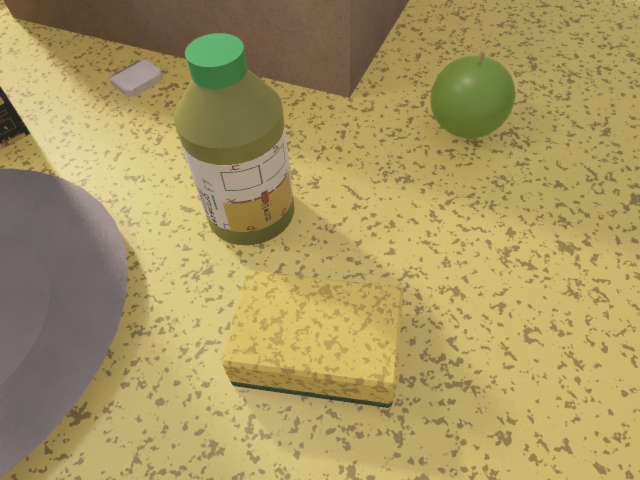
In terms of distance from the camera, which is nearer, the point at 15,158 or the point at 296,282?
the point at 296,282

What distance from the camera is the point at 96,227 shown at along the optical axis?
13.39 inches

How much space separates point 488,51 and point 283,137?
26.9 cm

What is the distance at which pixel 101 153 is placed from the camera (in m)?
0.403

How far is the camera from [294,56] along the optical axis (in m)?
0.423

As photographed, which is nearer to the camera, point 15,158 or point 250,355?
point 250,355

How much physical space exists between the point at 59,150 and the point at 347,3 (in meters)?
0.253

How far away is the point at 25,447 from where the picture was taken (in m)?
0.254

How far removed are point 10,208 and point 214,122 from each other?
19.0 cm

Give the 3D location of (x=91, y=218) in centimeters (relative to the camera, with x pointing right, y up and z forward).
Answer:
(-15.6, 1.5, 34.5)

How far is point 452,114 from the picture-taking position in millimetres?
366

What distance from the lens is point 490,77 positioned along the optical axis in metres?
0.355

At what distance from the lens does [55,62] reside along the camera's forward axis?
48.1cm

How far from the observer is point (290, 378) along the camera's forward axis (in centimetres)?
26.0

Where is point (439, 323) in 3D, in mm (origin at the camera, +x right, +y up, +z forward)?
(72, -50, 303)

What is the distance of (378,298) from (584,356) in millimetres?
123

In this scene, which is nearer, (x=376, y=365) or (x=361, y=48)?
(x=376, y=365)
